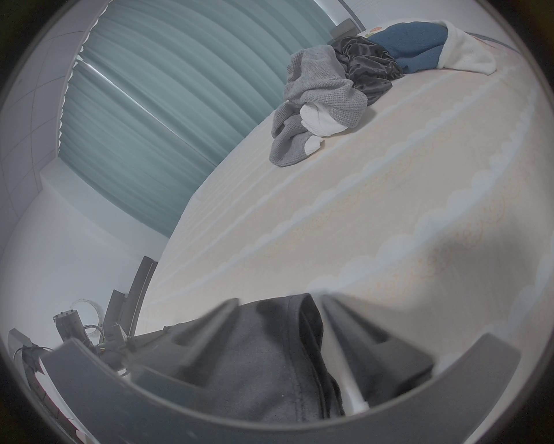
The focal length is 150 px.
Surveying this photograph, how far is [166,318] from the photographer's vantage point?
10.75 inches

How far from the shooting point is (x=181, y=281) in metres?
0.31

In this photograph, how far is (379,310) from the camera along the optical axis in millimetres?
67

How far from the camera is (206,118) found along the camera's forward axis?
3.599ft

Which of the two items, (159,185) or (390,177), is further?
(159,185)

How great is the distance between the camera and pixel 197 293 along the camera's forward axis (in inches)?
8.73

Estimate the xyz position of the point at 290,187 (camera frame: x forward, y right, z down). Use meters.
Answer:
(0.194, 0.019, -0.046)

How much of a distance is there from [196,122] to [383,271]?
5.258ft

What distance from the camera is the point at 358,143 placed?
149 millimetres

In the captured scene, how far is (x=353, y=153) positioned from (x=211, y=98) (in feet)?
4.69

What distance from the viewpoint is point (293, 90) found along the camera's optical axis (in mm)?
211

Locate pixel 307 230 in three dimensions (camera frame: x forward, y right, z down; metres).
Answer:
(0.137, 0.029, 0.007)

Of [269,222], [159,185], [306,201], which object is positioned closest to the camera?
[306,201]

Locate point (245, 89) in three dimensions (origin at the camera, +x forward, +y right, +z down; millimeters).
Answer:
(969, -255, -1092)

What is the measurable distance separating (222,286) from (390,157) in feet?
0.78

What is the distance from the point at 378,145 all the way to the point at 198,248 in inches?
15.26

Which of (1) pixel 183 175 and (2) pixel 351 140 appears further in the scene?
(1) pixel 183 175

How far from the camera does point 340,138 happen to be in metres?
0.18

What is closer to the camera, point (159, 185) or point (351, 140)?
point (351, 140)

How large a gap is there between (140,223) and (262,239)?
2.71 m

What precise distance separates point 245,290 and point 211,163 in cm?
157.4

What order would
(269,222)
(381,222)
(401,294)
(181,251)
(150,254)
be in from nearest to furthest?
(401,294), (381,222), (269,222), (181,251), (150,254)

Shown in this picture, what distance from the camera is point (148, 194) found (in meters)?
1.57
